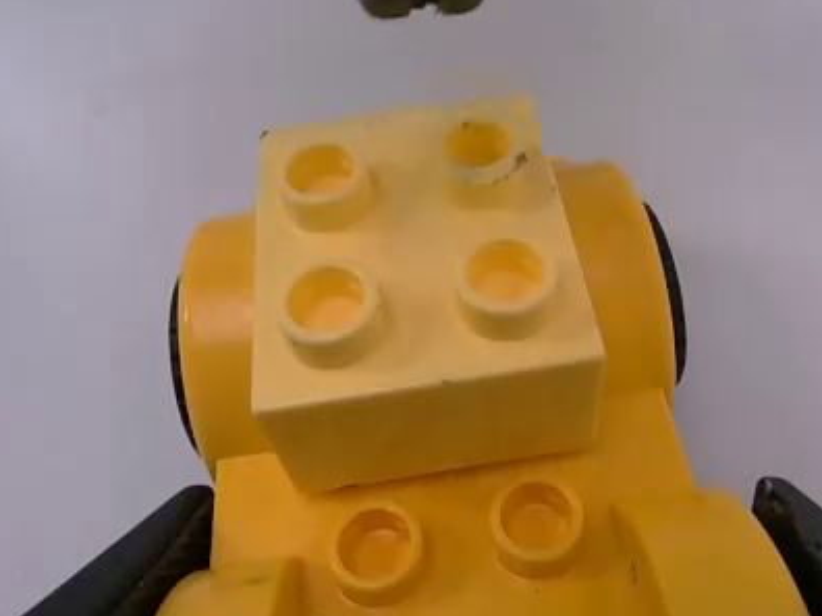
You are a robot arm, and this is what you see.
Tell me if the pale yellow two-by-two block would slide into a 4.7 centimeters opening without touching the sides.

yes

how far away is the pale yellow two-by-two block from the camera in this shot
Answer in cm. Round it.

Looks like 8 centimeters.

